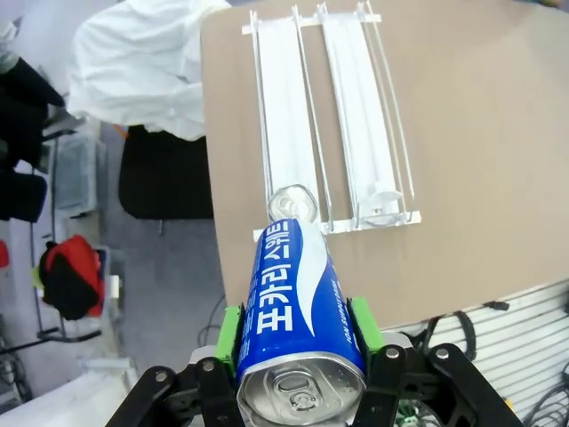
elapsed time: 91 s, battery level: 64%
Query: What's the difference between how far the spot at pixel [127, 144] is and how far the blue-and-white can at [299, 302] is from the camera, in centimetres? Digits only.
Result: 88.8
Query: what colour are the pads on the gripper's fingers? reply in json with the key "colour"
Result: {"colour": "green"}
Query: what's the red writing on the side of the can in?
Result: the writing is white, in korean
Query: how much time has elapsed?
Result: 91 s have elapsed.
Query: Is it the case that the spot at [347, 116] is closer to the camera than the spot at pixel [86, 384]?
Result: yes
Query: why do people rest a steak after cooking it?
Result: resting lets the juices settle back into the meat so fewer run out when it's cut.
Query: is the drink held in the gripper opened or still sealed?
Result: it looks still sealed, with its pull tab in place.
